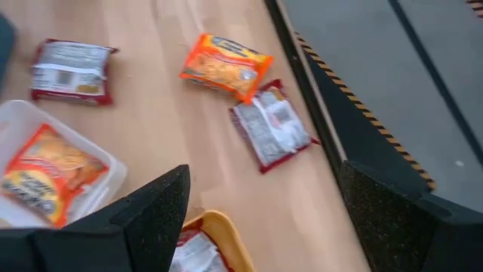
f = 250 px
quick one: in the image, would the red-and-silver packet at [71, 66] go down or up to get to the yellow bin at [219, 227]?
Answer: down
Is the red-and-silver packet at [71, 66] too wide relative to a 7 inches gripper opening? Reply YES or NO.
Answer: NO
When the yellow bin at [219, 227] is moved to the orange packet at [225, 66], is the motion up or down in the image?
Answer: up
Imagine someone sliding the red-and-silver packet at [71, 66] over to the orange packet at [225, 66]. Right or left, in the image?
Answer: right
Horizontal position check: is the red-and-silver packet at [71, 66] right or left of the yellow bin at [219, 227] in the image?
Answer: left
